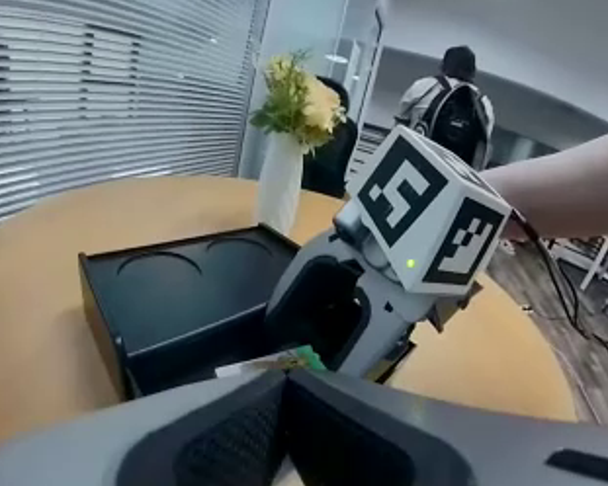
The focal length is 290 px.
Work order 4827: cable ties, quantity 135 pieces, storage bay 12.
Distance from camera to pixel (x=59, y=309): does it exceed 10 cm? (Y/N)
Y

More than 50 cm between the camera and the person at (x=448, y=100)? (Y/N)
Y

distance from camera to pixel (x=417, y=53)? Report lengths in centimeters. A rough figure will do.
319 cm

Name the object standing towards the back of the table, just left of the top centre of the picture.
It is a vase holding a bunch of flowers.

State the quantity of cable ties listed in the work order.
The work order lists 135 pieces of cable ties.

Estimate the real-world distance between the person at (x=448, y=100) and pixel (x=59, y=309). Report lengths in centimeters. A rough figure will do.
144 cm

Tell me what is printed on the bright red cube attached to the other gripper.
The cube is white rather than red, and it has black and white square marker patterns on it.

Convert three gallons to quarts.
12 quarts

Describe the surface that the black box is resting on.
The black box is on a light brown, wood-coloured table with a rounded edge.

